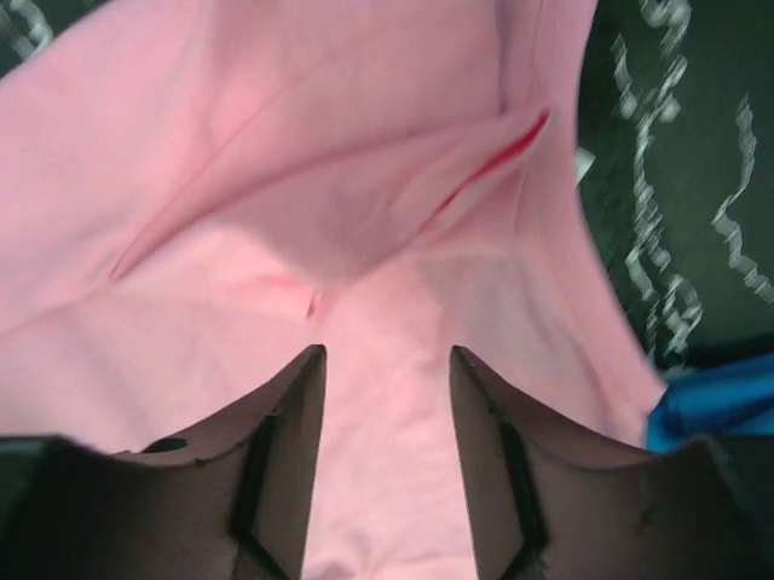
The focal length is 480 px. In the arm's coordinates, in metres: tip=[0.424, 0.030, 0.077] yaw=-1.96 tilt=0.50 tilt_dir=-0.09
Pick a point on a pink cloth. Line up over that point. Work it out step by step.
Pink cloth: pixel (243, 181)
Going straight down, the gripper lands at: (411, 284)
Offset right in the image ≈ -0.072 m
Offset up in the image ≈ 0.043 m
Image right, in the arm's axes = (cos(yaw), sin(yaw)) = (cos(-1.96), sin(-1.96)) = (-0.379, -0.925)
Image up, in the arm's axes = (-sin(yaw), cos(yaw)) = (0.925, -0.379)
Move = offset right × image right + offset up × image up = -0.072 × (-0.379, -0.925) + 0.043 × (0.925, -0.379) = (0.067, 0.050) m
Goal = tip + move = (0.424, 0.030) + (0.067, 0.050) = (0.491, 0.080) m
Distance to move = √(0.067² + 0.050²) = 0.084 m
Lined up before moving (within 0.02 m)? 0.084 ≥ 0.02, so no
